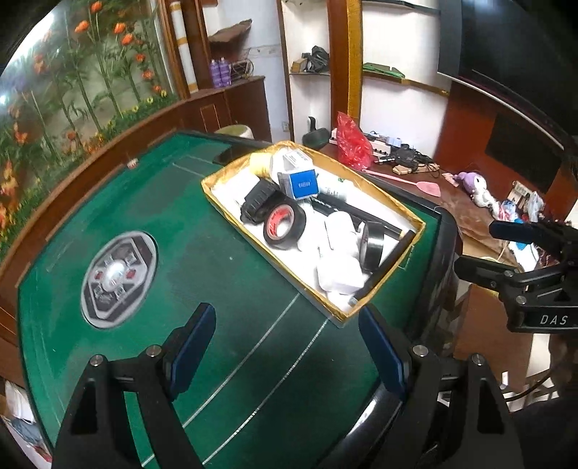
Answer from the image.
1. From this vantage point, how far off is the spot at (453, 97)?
0.68 m
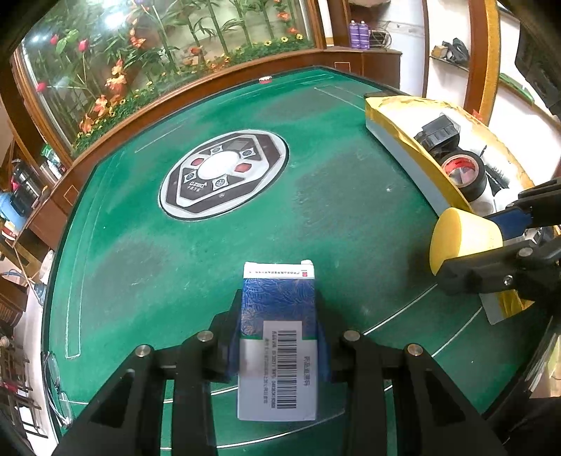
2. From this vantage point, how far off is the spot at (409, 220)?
0.17 m
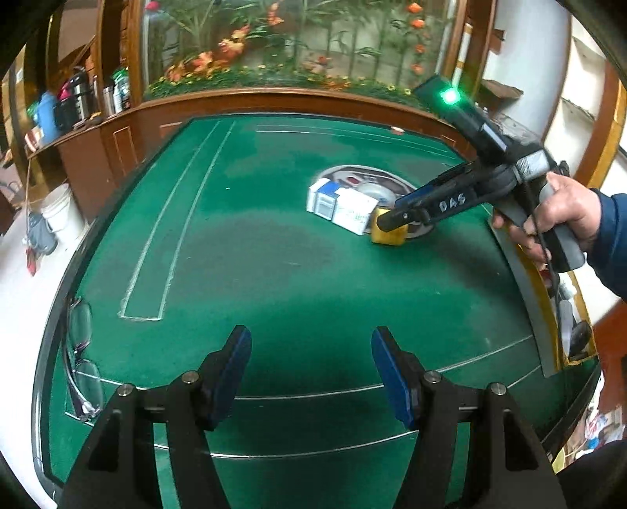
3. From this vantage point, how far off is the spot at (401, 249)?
0.27 m
